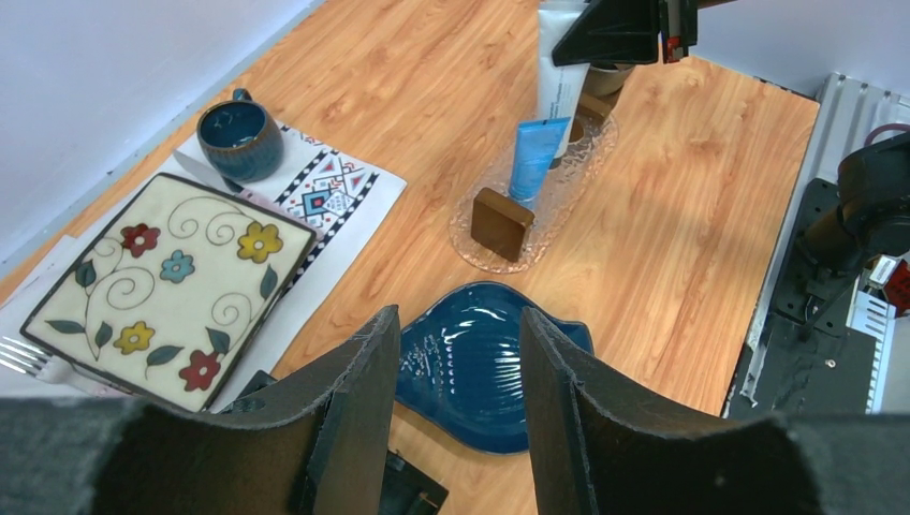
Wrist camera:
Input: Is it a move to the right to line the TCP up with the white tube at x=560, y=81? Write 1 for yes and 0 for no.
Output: 1
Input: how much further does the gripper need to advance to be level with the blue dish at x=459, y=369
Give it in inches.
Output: 4.5 inches along the approach axis.
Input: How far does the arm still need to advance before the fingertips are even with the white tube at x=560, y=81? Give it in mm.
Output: About 277 millimeters.
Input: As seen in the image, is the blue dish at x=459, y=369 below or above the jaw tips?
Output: In the image, the blue dish at x=459, y=369 is below the jaw tips.
